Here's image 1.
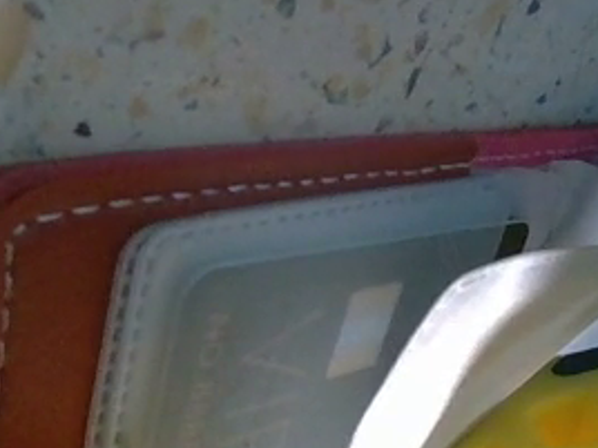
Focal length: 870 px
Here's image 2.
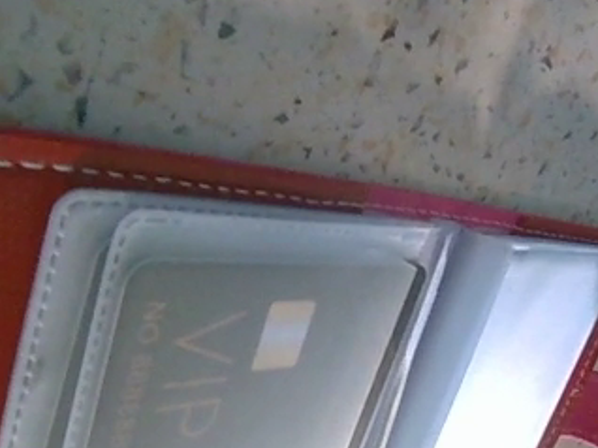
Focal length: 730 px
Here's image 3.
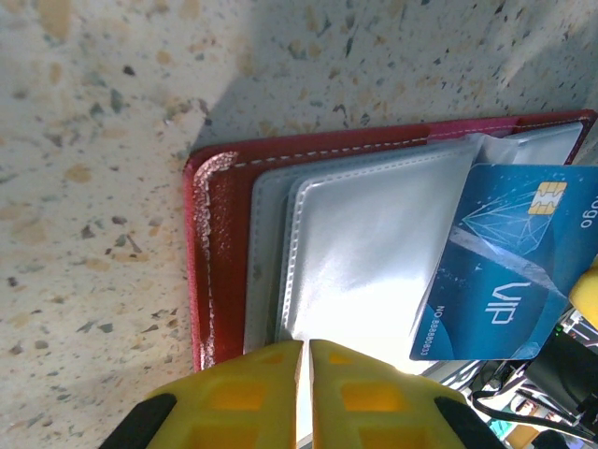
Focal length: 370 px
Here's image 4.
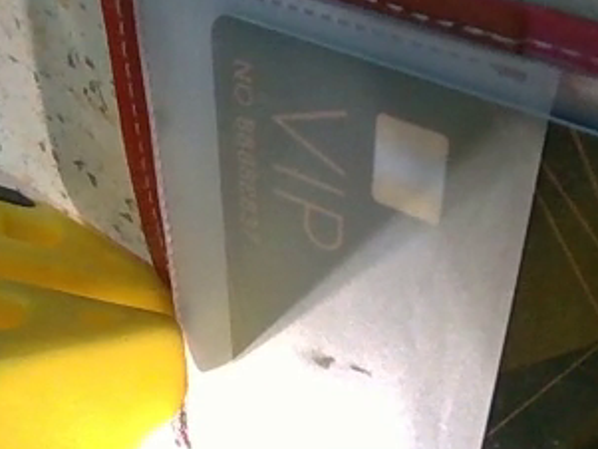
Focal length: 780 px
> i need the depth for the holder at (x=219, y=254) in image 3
7 cm
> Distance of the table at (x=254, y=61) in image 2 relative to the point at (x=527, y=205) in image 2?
7 cm
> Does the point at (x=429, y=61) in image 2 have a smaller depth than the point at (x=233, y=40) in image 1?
no
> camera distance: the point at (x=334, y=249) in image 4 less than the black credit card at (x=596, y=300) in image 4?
no
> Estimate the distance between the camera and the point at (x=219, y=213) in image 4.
11 cm
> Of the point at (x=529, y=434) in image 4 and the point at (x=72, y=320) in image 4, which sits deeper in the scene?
the point at (x=72, y=320) in image 4
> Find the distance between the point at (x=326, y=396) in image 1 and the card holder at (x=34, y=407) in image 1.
4 cm
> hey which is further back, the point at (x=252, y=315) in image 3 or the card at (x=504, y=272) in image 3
the card at (x=504, y=272) in image 3
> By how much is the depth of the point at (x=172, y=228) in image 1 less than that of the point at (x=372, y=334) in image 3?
4 cm
